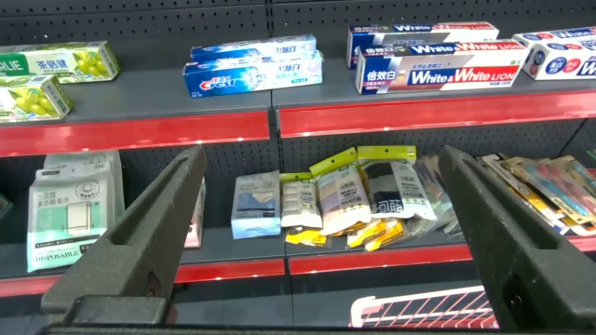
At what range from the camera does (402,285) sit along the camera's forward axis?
1064 mm

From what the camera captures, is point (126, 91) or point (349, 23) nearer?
point (126, 91)

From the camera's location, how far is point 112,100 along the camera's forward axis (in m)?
0.452

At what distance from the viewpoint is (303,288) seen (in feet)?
3.461

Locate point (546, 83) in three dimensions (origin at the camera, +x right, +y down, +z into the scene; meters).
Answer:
(0.381, -0.126, 0.476)

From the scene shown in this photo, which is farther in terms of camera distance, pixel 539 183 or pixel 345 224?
pixel 539 183

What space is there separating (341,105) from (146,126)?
0.267 metres

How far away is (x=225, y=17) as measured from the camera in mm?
624

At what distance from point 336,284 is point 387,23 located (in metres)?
0.824

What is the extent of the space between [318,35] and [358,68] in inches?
8.98

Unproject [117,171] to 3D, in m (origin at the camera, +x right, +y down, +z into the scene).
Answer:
(-0.468, 0.016, 0.803)

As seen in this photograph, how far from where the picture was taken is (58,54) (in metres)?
0.464

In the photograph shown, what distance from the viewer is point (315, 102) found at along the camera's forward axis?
0.426 metres

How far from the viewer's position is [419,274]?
1.082 meters

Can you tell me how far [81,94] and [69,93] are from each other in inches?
0.86

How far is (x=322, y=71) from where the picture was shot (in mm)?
503

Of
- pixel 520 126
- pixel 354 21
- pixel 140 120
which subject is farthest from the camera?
pixel 520 126

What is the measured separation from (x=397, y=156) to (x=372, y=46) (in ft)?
1.522

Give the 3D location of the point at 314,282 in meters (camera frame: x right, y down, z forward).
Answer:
(0.057, 0.404, 1.069)

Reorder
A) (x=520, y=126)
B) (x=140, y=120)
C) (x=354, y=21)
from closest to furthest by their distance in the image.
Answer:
(x=140, y=120) < (x=354, y=21) < (x=520, y=126)

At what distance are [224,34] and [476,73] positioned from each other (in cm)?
47.5

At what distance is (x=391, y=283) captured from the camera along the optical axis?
1067 mm

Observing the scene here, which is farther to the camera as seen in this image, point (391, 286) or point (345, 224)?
point (391, 286)
